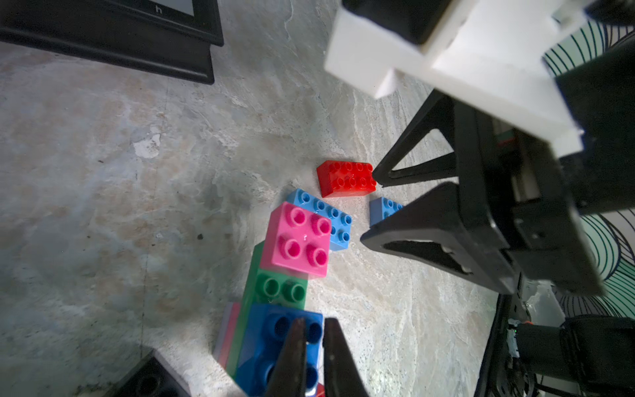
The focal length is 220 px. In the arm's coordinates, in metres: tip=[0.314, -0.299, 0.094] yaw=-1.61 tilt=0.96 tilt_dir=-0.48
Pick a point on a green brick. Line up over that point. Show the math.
Green brick: pixel (270, 287)
Going straight down, the gripper lands at: (309, 327)
Offset right in the picture ≈ -0.014 m
Offset up in the picture ≈ 0.016 m
Picture right, in the arm's axes = (cos(yaw), sin(yaw)) = (cos(-1.61), sin(-1.61)) = (-0.039, -0.999)
Picture up, in the arm's axes = (-sin(yaw), cos(yaw)) = (0.999, -0.039)
Move = offset right * picture right + offset up * picture up = -0.014 * (-0.039, -0.999) + 0.016 * (0.999, -0.039) = (0.017, 0.013) m
New position = tip + move = (0.314, -0.299) + (0.017, 0.013) = (0.331, -0.286) m
Distance to move = sqrt(0.017^2 + 0.013^2) = 0.021 m
Lined up to begin with (within 0.02 m)? 0.021 >= 0.02, so no
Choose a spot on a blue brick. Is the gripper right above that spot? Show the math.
Blue brick: pixel (340, 225)
Going straight down, the gripper lands at: (309, 327)
Offset right in the picture ≈ 0.071 m
Offset up in the picture ≈ 0.069 m
Picture right, in the arm's axes = (cos(yaw), sin(yaw)) = (cos(-1.61), sin(-1.61)) = (-0.039, -0.999)
Picture up, in the arm's axes = (-sin(yaw), cos(yaw)) = (0.999, -0.039)
Move = offset right * picture right + offset up * picture up = 0.071 * (-0.039, -0.999) + 0.069 * (0.999, -0.039) = (0.066, -0.074) m
New position = tip + move = (0.314, -0.299) + (0.066, -0.074) = (0.380, -0.373) m
Distance to move = sqrt(0.066^2 + (-0.074)^2) = 0.099 m
Lined up (within 0.02 m)? 0.099 >= 0.02, so no
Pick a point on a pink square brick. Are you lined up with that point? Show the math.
Pink square brick: pixel (298, 230)
Going straight down, the gripper lands at: (309, 327)
Offset right in the picture ≈ -0.006 m
Offset up in the picture ≈ 0.041 m
Picture right, in the arm's axes = (cos(yaw), sin(yaw)) = (cos(-1.61), sin(-1.61)) = (-0.039, -0.999)
Picture up, in the arm's axes = (-sin(yaw), cos(yaw)) = (0.999, -0.039)
Move = offset right * picture right + offset up * picture up = -0.006 * (-0.039, -0.999) + 0.041 * (0.999, -0.039) = (0.041, 0.004) m
New position = tip + move = (0.314, -0.299) + (0.041, 0.004) = (0.355, -0.295) m
Distance to move = sqrt(0.041^2 + 0.004^2) = 0.041 m
Lined up (within 0.02 m)? 0.041 >= 0.02, so no
